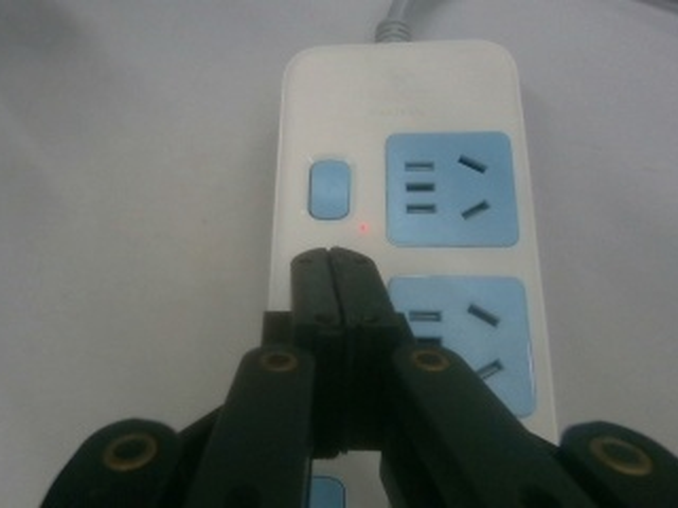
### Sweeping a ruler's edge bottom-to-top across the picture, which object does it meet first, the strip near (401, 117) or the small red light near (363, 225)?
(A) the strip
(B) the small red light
(B)

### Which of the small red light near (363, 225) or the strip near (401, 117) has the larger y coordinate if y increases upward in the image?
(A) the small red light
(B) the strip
(B)

